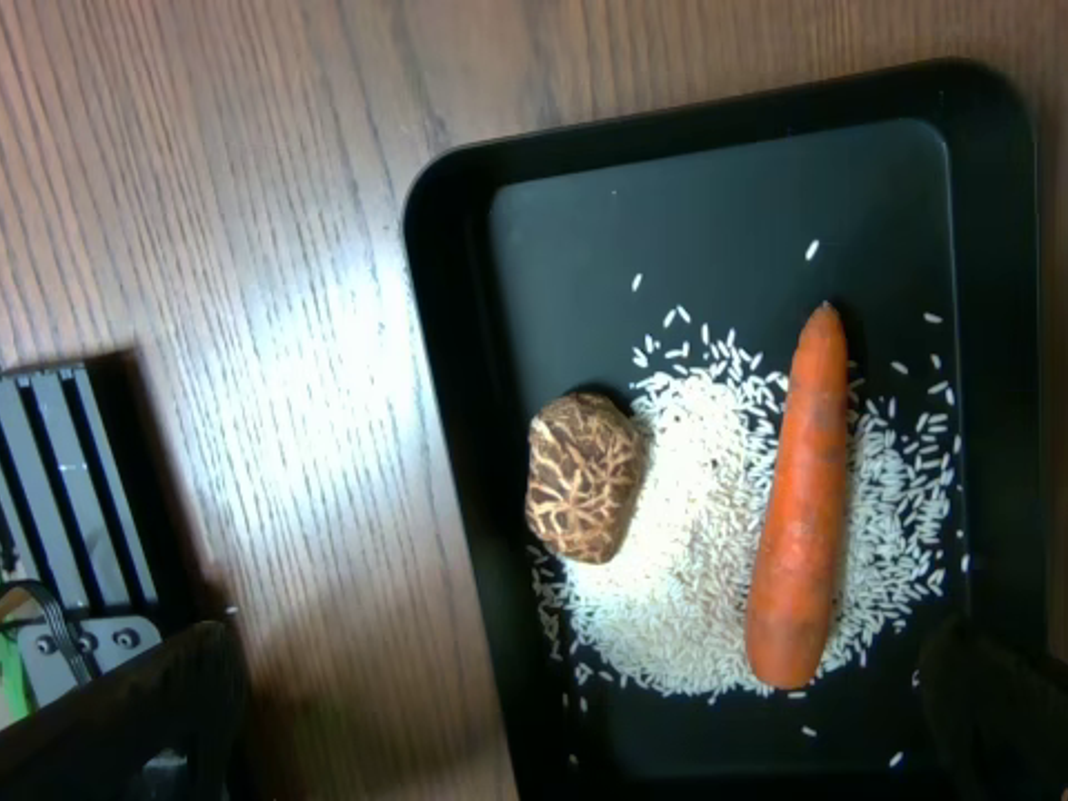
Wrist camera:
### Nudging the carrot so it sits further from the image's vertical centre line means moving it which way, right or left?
right

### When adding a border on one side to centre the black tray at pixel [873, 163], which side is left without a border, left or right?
left

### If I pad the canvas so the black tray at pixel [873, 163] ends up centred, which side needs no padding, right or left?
left

